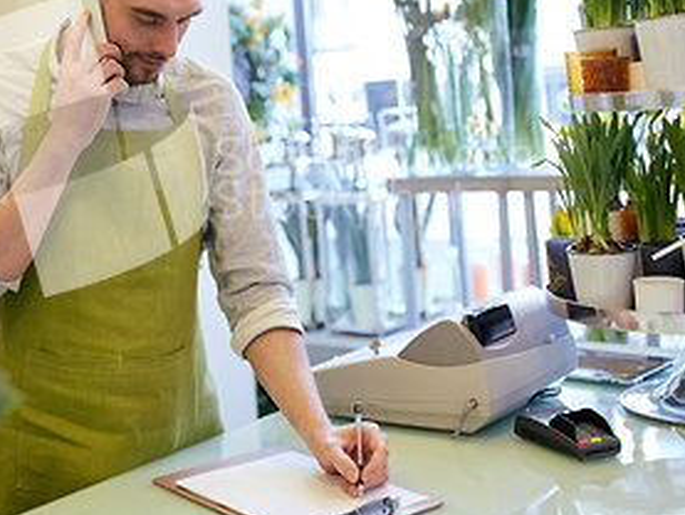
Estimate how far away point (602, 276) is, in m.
1.595
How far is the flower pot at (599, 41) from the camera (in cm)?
165.4
